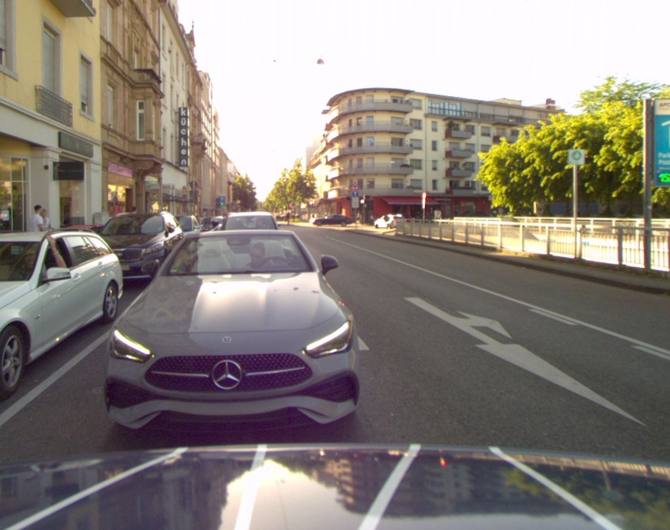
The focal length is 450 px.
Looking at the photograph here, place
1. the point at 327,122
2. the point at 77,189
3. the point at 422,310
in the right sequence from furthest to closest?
1. the point at 327,122
2. the point at 77,189
3. the point at 422,310

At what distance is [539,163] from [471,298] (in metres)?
25.1

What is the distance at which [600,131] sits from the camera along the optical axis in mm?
29619

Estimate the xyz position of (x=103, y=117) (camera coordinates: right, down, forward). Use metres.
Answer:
(-9.87, -6.24, 17.48)

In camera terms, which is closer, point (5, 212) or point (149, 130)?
point (5, 212)

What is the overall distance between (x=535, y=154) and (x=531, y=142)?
3.98 ft

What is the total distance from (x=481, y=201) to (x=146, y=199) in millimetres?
58610

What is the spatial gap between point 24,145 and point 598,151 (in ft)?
97.5

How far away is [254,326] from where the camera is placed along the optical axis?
126 inches

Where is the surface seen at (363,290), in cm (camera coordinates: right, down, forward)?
(52, 52, 983)

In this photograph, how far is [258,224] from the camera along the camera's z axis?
38.7 ft

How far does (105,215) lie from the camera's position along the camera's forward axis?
16.9m

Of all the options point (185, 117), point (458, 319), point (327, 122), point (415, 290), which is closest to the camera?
point (458, 319)

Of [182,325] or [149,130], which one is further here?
[149,130]

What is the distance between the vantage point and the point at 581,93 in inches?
1821

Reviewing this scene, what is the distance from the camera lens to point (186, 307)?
11.7ft

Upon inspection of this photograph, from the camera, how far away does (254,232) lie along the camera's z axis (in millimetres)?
11629

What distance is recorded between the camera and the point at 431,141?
6617 centimetres

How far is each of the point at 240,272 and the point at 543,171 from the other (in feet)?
97.5

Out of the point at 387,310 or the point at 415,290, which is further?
the point at 415,290

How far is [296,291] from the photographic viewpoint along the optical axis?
4.09 metres

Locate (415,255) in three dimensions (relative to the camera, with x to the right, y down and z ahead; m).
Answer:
(2.92, -0.44, 18.08)

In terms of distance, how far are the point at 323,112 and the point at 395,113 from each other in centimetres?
1585
